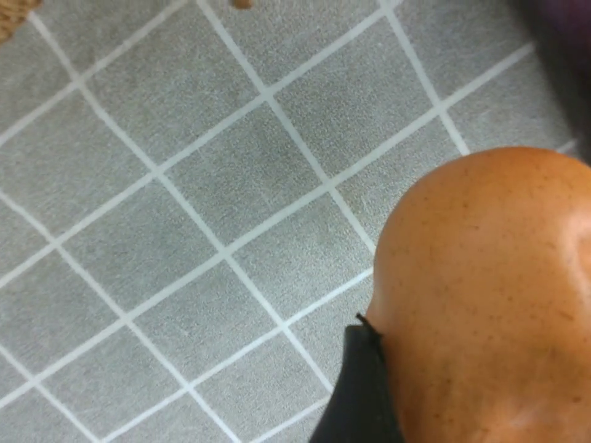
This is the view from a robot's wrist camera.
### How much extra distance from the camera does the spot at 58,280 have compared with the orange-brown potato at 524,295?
around 129 millimeters

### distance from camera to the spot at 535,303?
around 83 millimeters

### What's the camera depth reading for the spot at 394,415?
around 78 millimeters

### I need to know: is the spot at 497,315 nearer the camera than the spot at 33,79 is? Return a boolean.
true

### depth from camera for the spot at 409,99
around 197 millimeters

